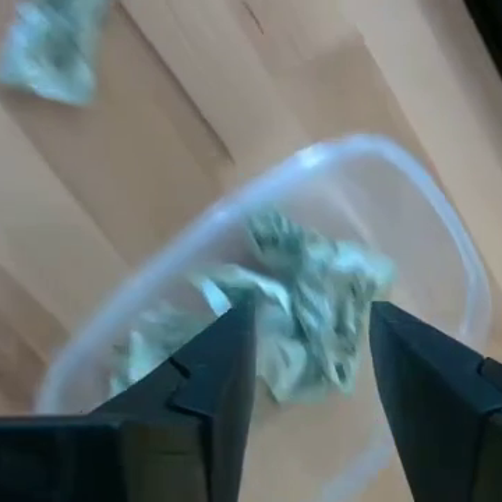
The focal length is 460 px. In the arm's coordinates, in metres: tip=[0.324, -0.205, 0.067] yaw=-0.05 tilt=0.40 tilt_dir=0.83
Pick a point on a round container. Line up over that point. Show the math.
Round container: at (349, 187)
Spot straight below the gripper: (269, 292)
Error right in the image ≈ 0.039 m
Error up in the image ≈ 0.040 m
Image right, in the arm's axes = (cos(yaw), sin(yaw)) = (cos(-0.05), sin(-0.05)) = (0.999, -0.050)
Image up, in the arm's axes = (-sin(yaw), cos(yaw)) = (0.050, 0.999)
Move = error right · image right + error up · image up = 0.039 · (0.999, -0.050) + 0.040 · (0.050, 0.999) = (0.041, 0.038) m
Target = tip + move = (0.324, -0.205) + (0.041, 0.038) = (0.365, -0.167) m
Length of the move = √(0.041² + 0.038²) = 0.056 m
Lined up already (within 0.02 m)? 0.056 ≥ 0.02, so no
